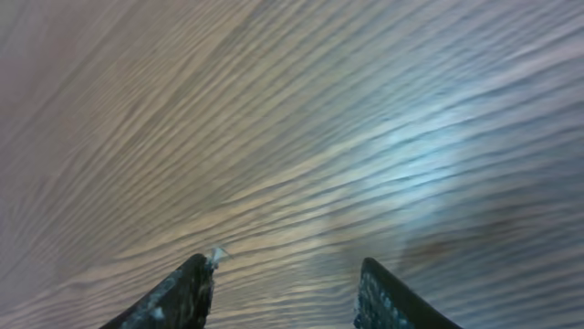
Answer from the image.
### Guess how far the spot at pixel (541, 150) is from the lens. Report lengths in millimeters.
125 mm

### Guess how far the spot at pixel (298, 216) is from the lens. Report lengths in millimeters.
178 mm

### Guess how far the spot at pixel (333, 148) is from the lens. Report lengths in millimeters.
170 mm

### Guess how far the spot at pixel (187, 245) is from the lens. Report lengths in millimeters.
220 mm

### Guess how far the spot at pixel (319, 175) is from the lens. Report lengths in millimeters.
173 mm

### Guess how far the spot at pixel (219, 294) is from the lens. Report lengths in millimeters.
203 mm

